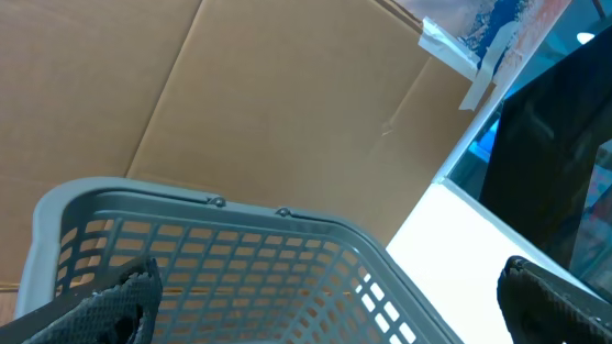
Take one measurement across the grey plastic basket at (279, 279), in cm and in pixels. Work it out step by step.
True size ~ 41.5 cm
Opposite edges: (33, 241), (439, 317)
Size in pixels = sqrt((439 - 33)**2 + (317 - 241)**2) = 413 px
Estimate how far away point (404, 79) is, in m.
0.601
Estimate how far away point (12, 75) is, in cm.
34.6
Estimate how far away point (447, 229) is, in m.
0.775
